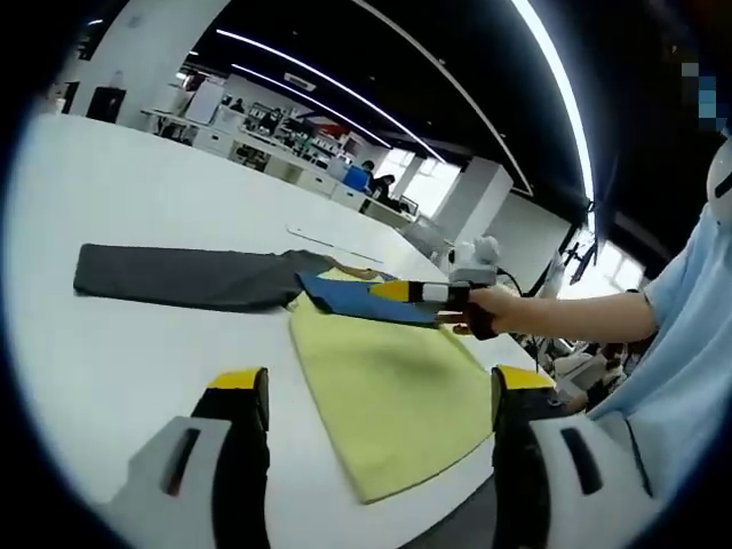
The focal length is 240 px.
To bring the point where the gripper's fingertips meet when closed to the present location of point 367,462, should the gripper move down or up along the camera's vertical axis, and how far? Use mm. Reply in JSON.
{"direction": "down", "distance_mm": 117}

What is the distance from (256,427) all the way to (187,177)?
0.659 metres

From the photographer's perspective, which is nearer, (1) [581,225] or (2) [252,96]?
(1) [581,225]

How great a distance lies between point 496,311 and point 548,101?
2.887 metres

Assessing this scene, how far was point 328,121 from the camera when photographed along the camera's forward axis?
5.077 metres

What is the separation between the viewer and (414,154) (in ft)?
17.848

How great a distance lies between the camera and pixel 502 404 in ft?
0.248

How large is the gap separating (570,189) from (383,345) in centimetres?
447.2

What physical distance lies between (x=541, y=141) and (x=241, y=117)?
365.9cm

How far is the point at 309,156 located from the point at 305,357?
18.663 feet

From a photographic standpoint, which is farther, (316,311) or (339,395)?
(316,311)

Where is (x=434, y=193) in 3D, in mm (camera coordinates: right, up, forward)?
(1297, 1727, 5275)

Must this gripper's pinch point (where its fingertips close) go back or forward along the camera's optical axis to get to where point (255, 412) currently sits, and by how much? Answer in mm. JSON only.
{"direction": "back", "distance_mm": 55}

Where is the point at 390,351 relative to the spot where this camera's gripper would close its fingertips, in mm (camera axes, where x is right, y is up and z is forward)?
(21, -68, 207)

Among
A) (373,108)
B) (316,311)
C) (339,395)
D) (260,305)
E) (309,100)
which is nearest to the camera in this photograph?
(339,395)

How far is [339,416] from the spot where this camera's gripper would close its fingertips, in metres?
0.117

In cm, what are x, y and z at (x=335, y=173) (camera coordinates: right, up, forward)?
(-51.0, 115.9, 273.8)

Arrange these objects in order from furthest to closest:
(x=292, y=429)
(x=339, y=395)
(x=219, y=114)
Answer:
1. (x=219, y=114)
2. (x=339, y=395)
3. (x=292, y=429)

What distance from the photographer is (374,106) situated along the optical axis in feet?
13.836

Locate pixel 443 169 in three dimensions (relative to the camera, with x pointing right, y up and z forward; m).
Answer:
(1.537, 2.324, 5.190)

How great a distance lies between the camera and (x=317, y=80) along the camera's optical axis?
4.111m

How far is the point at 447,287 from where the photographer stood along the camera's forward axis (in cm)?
30.8

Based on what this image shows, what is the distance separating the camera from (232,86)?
3.863 metres

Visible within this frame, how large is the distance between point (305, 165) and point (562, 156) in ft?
11.329

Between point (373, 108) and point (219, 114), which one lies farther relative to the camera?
point (373, 108)

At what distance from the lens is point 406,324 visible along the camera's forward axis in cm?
43.1

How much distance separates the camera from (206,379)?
147 millimetres
